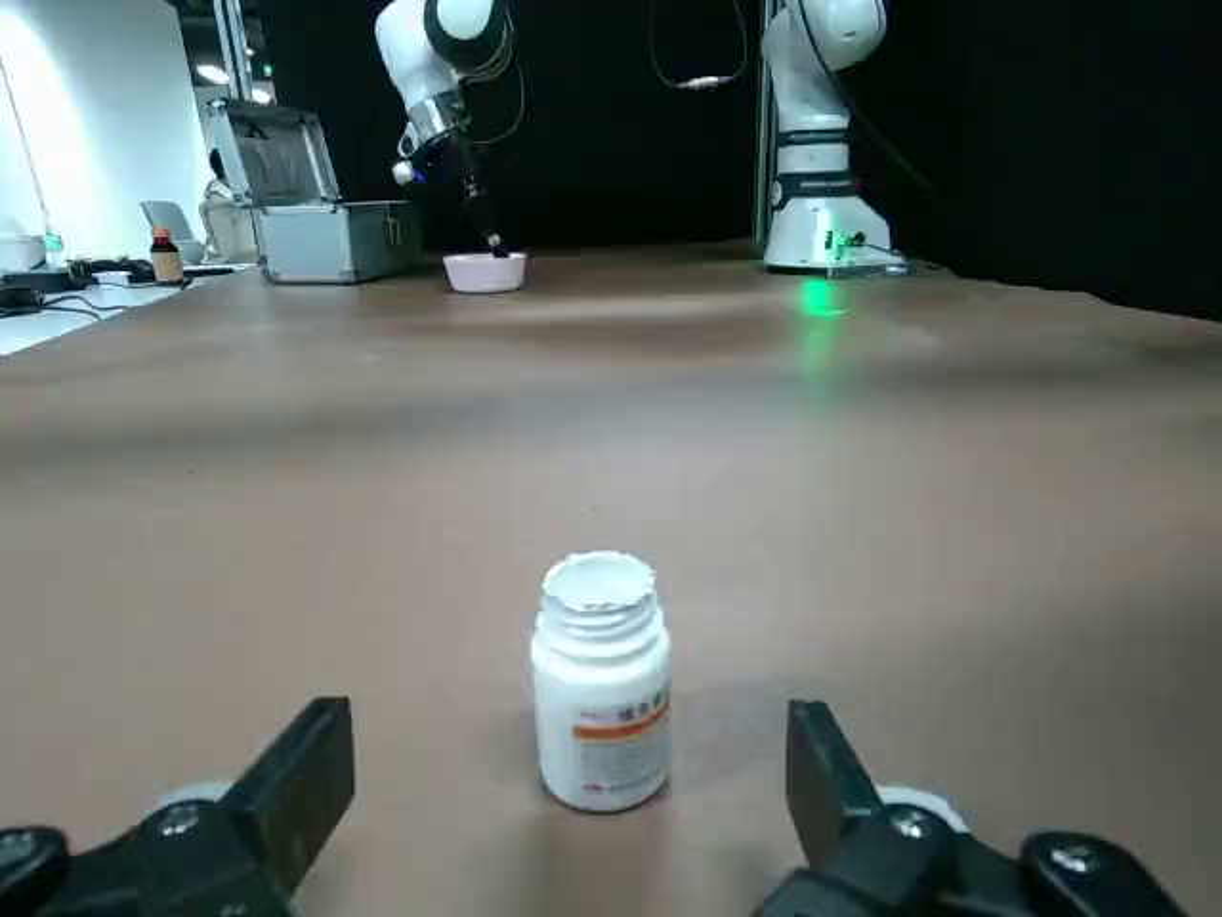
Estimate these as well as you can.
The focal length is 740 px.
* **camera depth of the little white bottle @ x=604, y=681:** 165 mm.
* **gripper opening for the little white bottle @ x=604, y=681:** 33 mm.
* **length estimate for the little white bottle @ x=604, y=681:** 63 mm.
